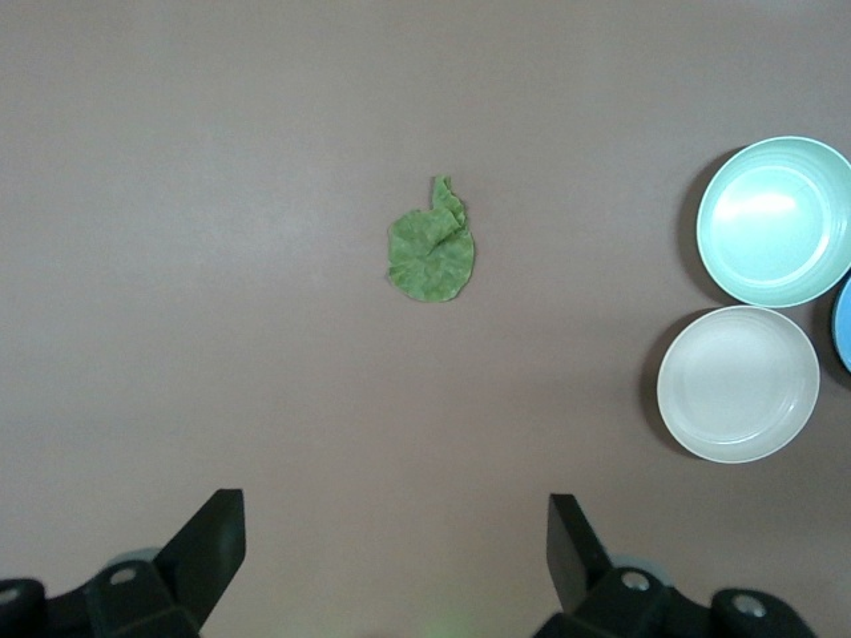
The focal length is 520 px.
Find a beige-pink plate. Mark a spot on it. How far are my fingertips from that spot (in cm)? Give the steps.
Where the fingertips would meet: at (397, 519), depth: about 16.4 cm
Beige-pink plate: at (737, 383), depth: about 64.1 cm
Forward = object depth - fingertip depth = 64.1 - 16.4 = 47.7 cm
Right of the fingertips: about 39.6 cm
Down from the fingertips: about 1.1 cm
Total distance = sqrt(forward^2 + right^2 + down^2) = sqrt(47.7^2 + 39.6^2 + 1.1^2) = 62.0 cm
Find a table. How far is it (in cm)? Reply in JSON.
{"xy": [396, 532], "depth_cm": 67.8}
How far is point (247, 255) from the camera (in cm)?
63.4
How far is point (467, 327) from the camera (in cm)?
64.3
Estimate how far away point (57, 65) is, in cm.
60.6
